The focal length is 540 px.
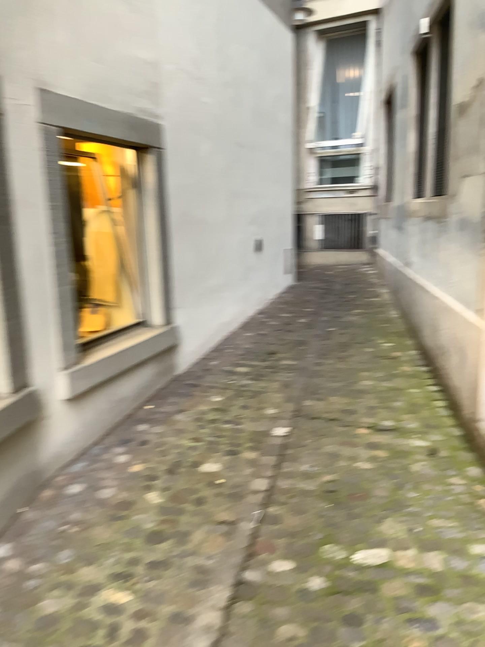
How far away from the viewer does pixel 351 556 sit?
6.67 ft

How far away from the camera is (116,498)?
242cm

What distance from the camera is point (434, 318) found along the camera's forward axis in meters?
3.25

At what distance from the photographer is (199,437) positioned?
2.95 m

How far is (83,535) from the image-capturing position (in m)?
2.18

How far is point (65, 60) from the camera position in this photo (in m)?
2.63

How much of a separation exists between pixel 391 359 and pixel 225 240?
180cm

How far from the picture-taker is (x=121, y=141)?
3219 millimetres

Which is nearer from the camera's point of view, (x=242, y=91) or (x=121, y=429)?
(x=121, y=429)

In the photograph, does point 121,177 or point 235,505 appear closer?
point 235,505

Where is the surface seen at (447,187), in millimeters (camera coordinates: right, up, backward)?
(1168, 734, -3064)

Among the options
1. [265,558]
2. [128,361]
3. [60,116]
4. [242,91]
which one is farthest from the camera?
[242,91]

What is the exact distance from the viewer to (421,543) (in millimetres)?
2094

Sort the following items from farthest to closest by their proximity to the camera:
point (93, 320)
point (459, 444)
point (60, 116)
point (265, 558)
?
point (93, 320) → point (459, 444) → point (60, 116) → point (265, 558)

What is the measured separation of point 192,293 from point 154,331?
675 mm

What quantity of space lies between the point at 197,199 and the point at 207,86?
35.8 inches

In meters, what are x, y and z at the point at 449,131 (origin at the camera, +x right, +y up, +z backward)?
(1.16, 1.03, -3.01)

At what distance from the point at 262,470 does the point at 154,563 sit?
2.51 feet

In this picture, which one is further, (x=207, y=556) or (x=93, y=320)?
(x=93, y=320)

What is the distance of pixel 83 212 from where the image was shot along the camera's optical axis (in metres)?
3.62

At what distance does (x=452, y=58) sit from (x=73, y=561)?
3.03 meters

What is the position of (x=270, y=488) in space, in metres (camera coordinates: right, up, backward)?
(0.13, -0.79, -2.49)

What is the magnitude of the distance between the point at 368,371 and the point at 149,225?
1.84 m
